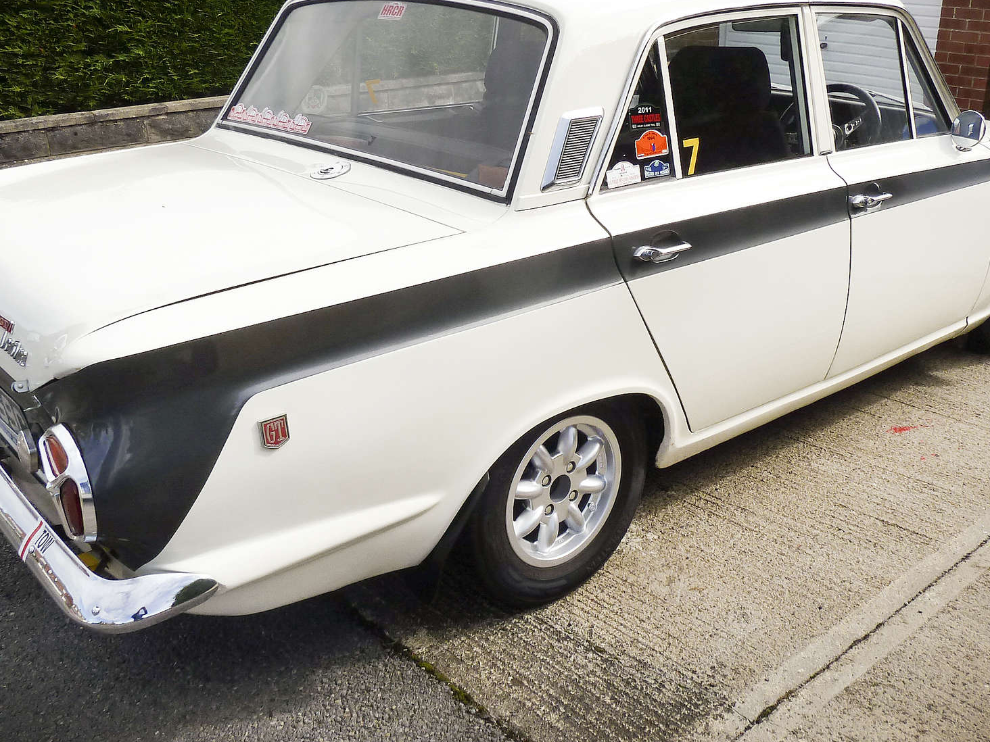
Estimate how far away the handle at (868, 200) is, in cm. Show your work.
Edges: (849, 201), (892, 197)
Physical size ≈ 11.4 cm
Size in pixels = √((892 - 849)² + (201 - 197)²) = 43 px
Focal length ≈ 980 px
Distance = focal length · physical size / size in pixels = 980 · 11.4 / 43 = 259.8 cm
